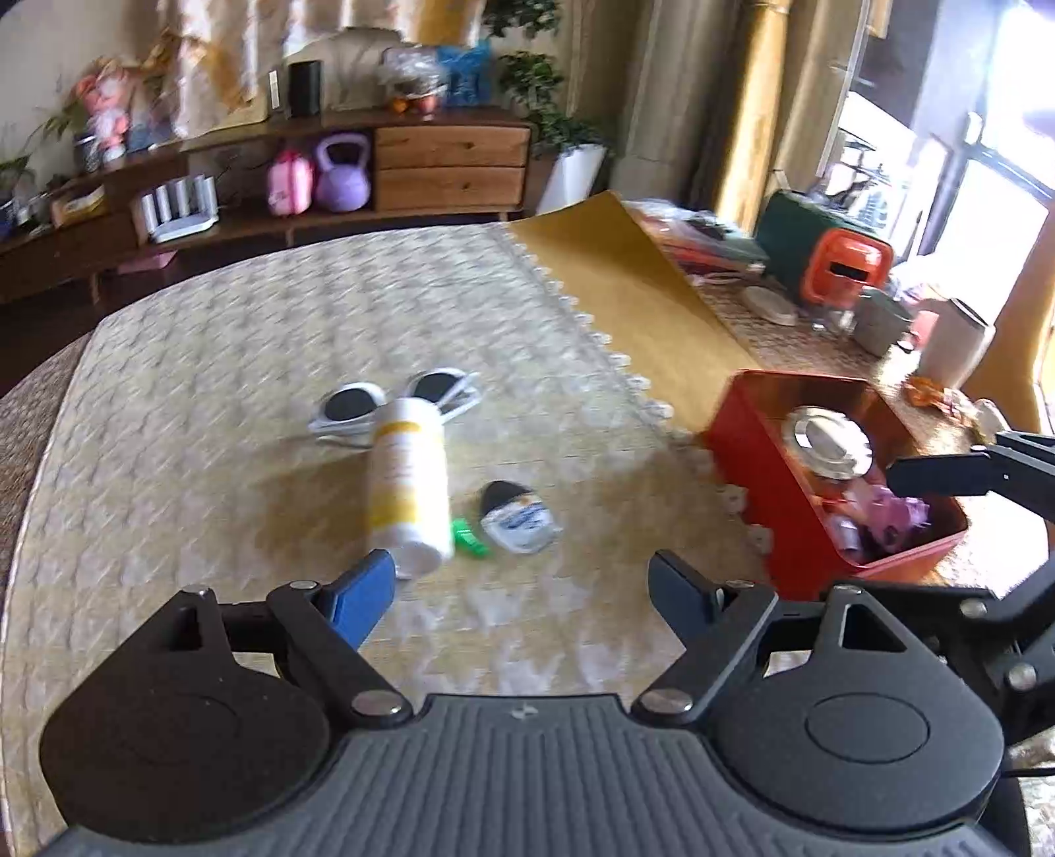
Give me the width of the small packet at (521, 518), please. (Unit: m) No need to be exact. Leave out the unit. 0.05
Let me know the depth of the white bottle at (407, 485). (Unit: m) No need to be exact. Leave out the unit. 0.26
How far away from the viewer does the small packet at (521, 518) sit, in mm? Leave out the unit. 289
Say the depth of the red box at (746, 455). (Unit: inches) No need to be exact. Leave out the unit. 13
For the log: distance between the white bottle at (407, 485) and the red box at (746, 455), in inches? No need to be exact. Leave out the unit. 9
